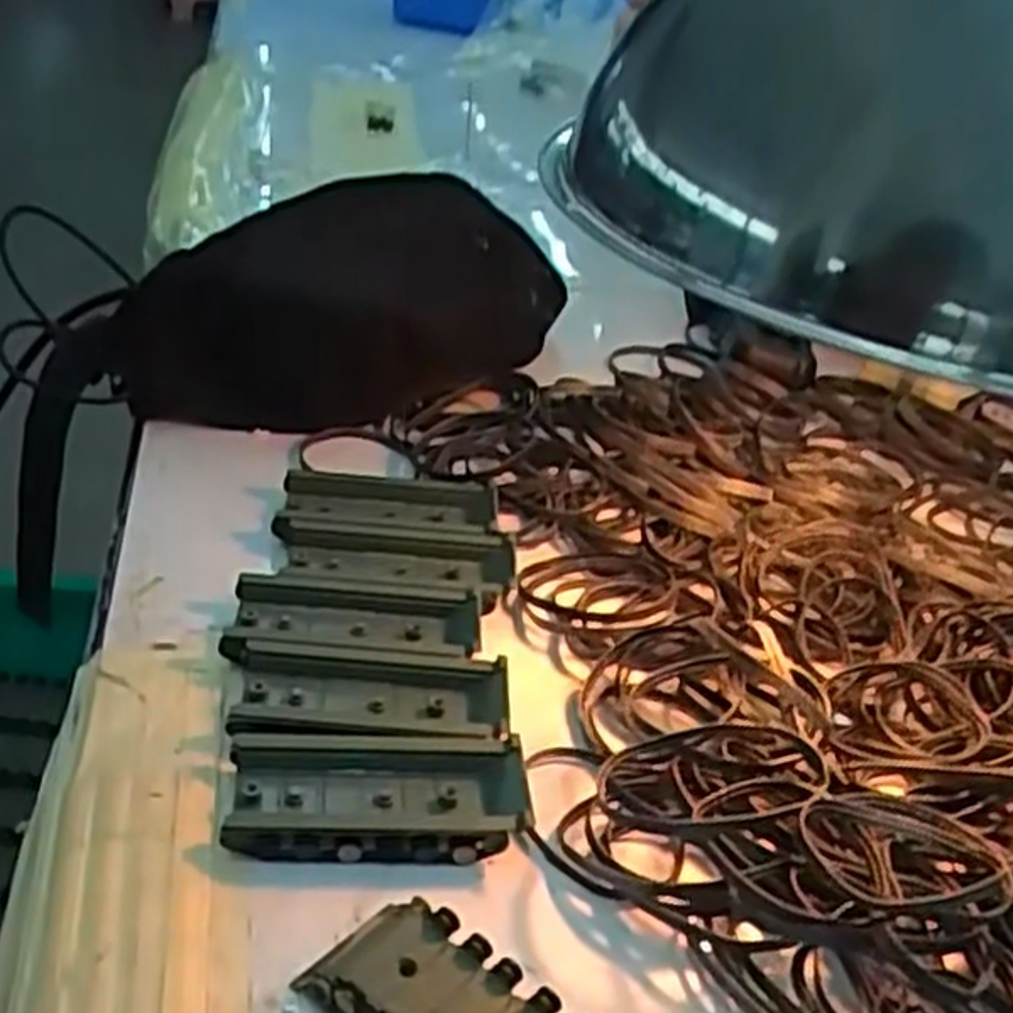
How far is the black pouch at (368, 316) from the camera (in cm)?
60.1
